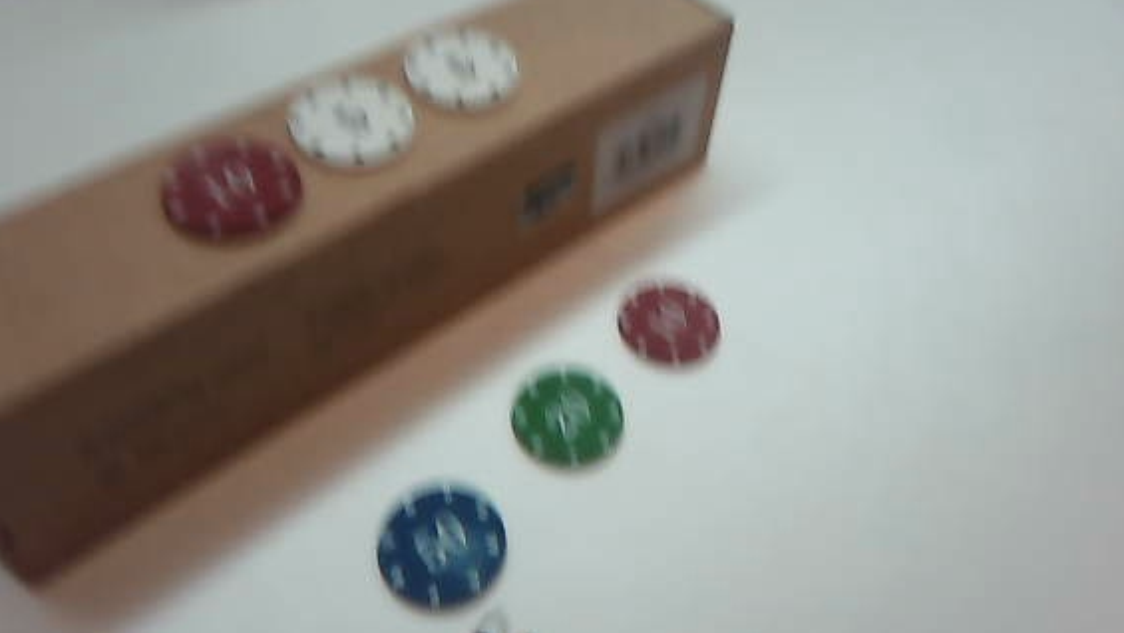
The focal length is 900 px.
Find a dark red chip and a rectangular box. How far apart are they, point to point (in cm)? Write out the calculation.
Dark red chip: at (227, 186), depth ≈ 26.6 cm
Rectangular box: at (118, 351), depth ≈ 23.1 cm
Difference across the image ≈ 4.9 cm
Depth difference = 26.6 - 23.1 = 3.5 cm
Straight-line distance = √(difference across the image² + depth difference²) = √(4.9² + 3.5²) = 6.0 cm
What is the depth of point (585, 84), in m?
0.315
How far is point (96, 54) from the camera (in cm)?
40.7
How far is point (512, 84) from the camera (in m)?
0.308
